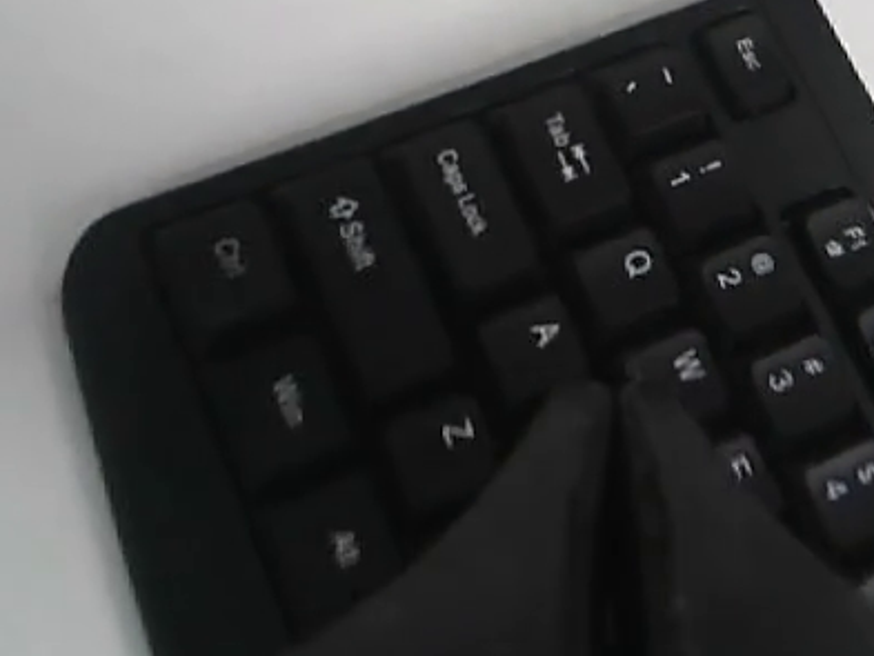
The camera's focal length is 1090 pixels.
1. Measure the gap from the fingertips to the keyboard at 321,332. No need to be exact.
I estimate 3 inches.
